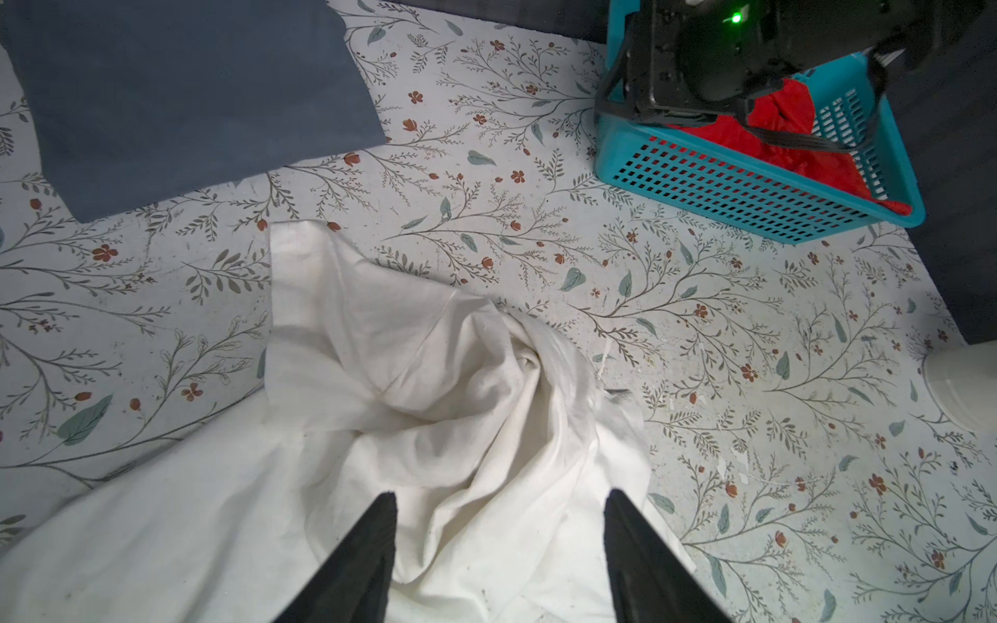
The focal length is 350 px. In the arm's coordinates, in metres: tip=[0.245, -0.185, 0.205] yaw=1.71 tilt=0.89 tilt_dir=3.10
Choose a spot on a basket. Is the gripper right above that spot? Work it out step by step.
Basket: pixel (659, 163)
Spot straight below the gripper: (444, 490)
Error right in the image ≈ 0.199 m
Error up in the image ≈ 0.279 m
Image right, in the arm's axes = (cos(yaw), sin(yaw)) = (cos(1.71), sin(1.71)) = (-0.139, 0.990)
Image up, in the arm's axes = (-sin(yaw), cos(yaw)) = (-0.990, -0.139)
Move = error right × image right + error up × image up = 0.199 × (-0.139, 0.990) + 0.279 × (-0.990, -0.139) = (-0.304, 0.158) m
New position = tip + move = (0.245, -0.185) + (-0.304, 0.158) = (-0.059, -0.027) m
Distance to move = √((-0.304)² + 0.158²) = 0.343 m
Lined up (within 0.02 m)? 0.343 ≥ 0.02, so no
